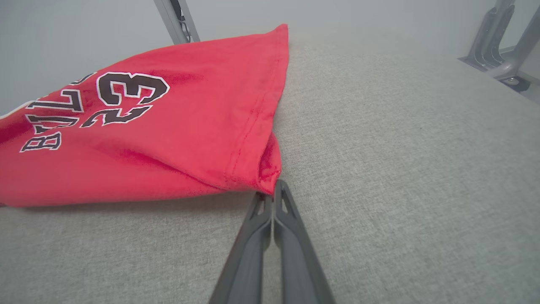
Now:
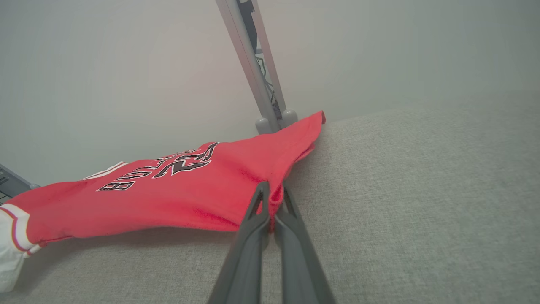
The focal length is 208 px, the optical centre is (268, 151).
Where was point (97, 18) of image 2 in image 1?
out of view
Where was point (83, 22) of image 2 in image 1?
out of view
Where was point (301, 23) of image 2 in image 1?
out of view
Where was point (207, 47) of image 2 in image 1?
out of view
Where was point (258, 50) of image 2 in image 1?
out of view
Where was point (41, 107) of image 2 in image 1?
out of view
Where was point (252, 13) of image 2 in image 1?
out of view
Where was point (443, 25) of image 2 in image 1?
out of view
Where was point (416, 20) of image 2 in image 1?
out of view
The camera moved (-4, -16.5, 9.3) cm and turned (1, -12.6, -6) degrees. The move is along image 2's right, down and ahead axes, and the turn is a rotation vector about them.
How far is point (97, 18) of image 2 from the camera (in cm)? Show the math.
Same point in image 1: out of view, so can't triangulate
Estimated depth ≈ 41.2 cm
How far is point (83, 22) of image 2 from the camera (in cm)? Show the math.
Same point in image 1: out of view, so can't triangulate
Estimated depth ≈ 41.8 cm
